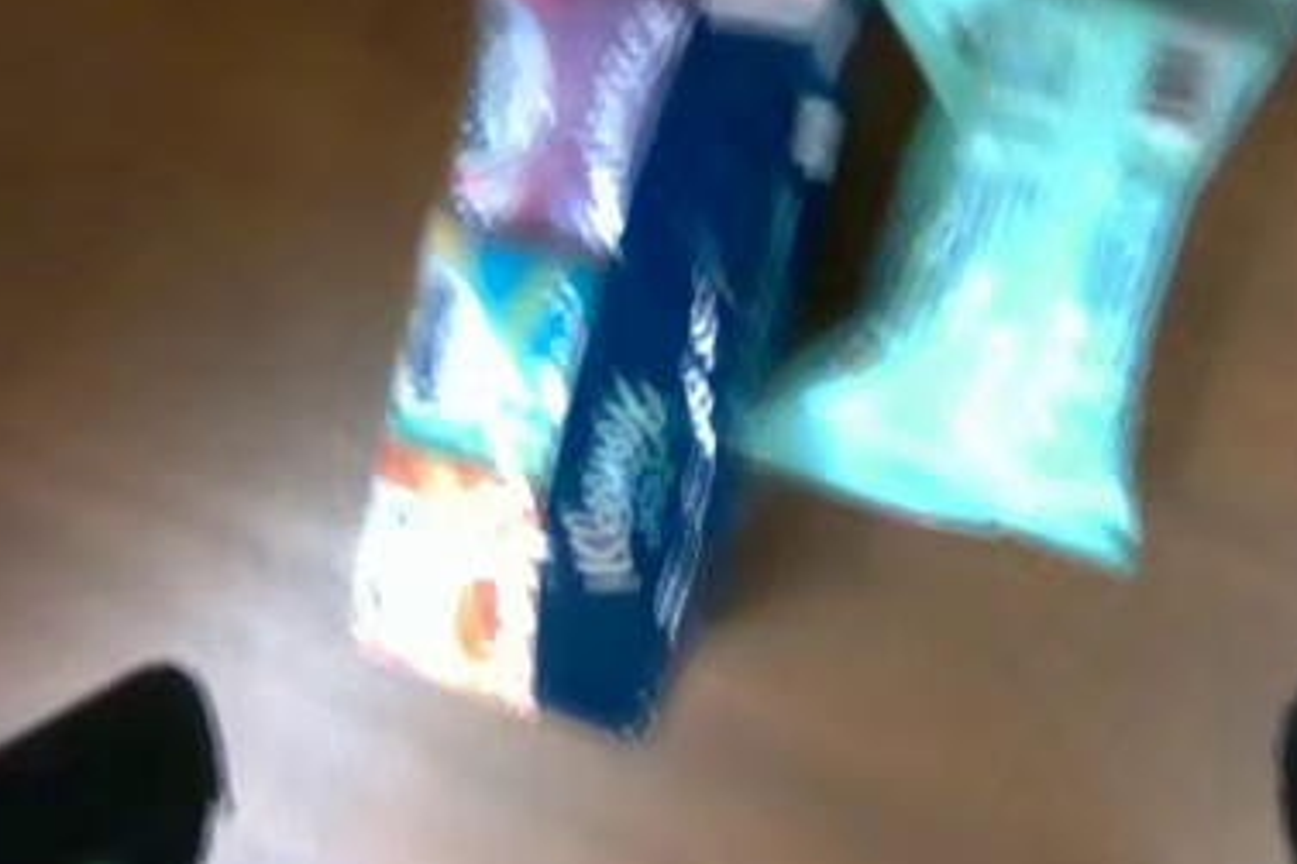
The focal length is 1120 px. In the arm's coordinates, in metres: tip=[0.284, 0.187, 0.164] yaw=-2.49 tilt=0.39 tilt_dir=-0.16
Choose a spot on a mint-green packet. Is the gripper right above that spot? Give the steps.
Mint-green packet: at (958, 411)
Where the gripper would land: (948, 384)
Offset right in the image ≈ 0.002 m
Offset up in the image ≈ -0.005 m
Image right, in the arm's axes = (cos(yaw), sin(yaw)) = (cos(-2.49), sin(-2.49)) = (-0.795, -0.606)
Image up, in the arm's axes = (-sin(yaw), cos(yaw)) = (0.606, -0.795)
Move = offset right × image right + offset up × image up = 0.002 × (-0.795, -0.606) + (-0.005) × (0.606, -0.795) = (-0.005, 0.003) m
Target = tip + move = (0.284, 0.187) + (-0.005, 0.003) = (0.279, 0.190) m
Distance to move = √((-0.005)² + 0.003²) = 0.006 m
Lined up (within 0.02 m)? 0.006 < 0.02, so yes
